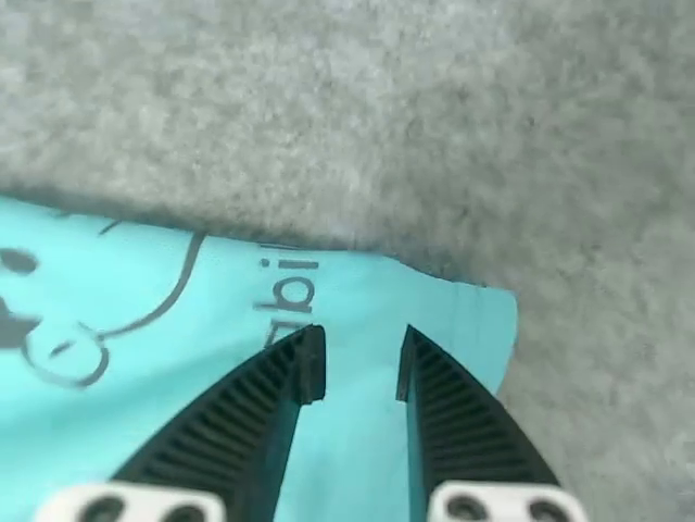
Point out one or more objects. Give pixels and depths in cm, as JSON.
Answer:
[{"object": "teal shirt", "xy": [142, 327], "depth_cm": 14.6}]

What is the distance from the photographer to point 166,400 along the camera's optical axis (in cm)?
14.9

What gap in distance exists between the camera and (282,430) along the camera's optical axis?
0.336ft

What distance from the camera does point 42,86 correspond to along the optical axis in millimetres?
137

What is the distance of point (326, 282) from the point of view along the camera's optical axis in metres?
0.150

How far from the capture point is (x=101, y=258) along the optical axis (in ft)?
0.460

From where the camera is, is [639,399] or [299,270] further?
[639,399]

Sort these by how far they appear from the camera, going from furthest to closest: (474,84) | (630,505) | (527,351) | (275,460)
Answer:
(630,505), (527,351), (474,84), (275,460)

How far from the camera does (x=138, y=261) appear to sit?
0.141 m

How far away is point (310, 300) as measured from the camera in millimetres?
149

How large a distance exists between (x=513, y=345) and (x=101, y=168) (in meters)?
0.143

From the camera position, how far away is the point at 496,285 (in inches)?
6.36

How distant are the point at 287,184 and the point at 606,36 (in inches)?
3.91

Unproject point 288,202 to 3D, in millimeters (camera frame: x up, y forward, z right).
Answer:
(18, 151, -22)

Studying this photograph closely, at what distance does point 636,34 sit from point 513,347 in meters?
0.101

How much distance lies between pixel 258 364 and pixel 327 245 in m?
0.053

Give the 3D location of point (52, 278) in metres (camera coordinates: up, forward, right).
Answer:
(-0.005, 0.141, -0.088)

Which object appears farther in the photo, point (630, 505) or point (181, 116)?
point (630, 505)
